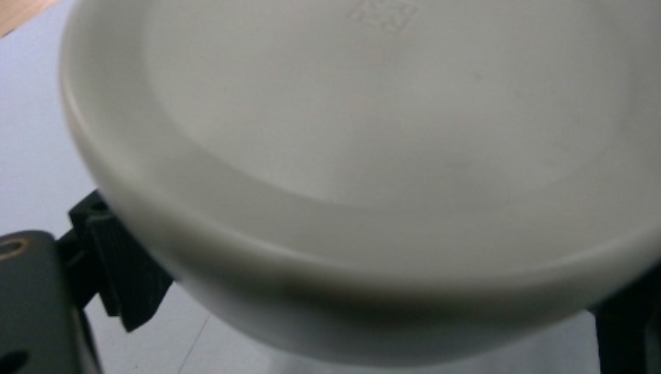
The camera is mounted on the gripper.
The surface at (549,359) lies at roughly 17.5 cm from the camera.
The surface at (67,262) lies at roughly 7.4 cm from the camera.
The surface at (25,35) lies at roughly 30.8 cm from the camera.
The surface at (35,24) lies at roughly 31.8 cm from the camera.
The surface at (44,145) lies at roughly 24.1 cm from the camera.
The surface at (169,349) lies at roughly 17.3 cm from the camera.
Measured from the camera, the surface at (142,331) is 17.7 cm away.
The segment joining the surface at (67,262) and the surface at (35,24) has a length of 37.1 cm.
